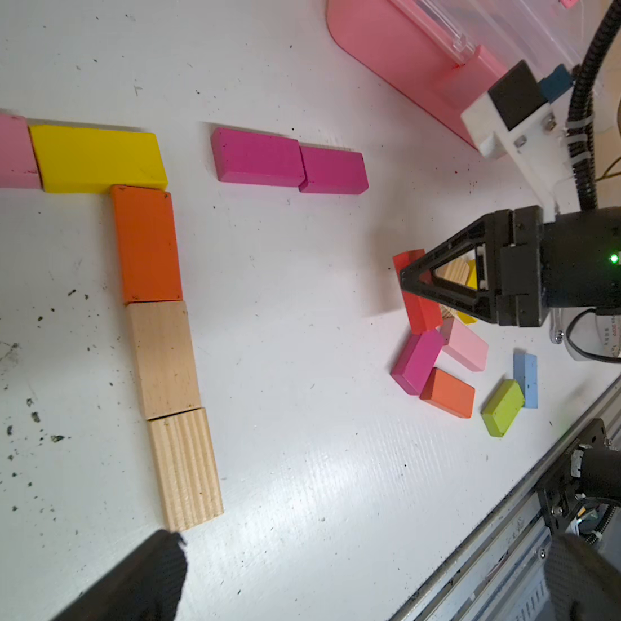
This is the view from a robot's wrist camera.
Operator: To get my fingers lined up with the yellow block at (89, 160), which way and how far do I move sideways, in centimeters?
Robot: Left by 14.5cm
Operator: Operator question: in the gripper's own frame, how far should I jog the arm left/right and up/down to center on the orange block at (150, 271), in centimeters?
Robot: Left by 12.0cm, up by 2.4cm
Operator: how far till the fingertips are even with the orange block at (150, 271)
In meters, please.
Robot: Around 0.140m
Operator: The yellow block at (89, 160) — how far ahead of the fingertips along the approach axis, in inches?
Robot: Around 6.0in
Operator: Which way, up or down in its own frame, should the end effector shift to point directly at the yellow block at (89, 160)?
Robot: Up
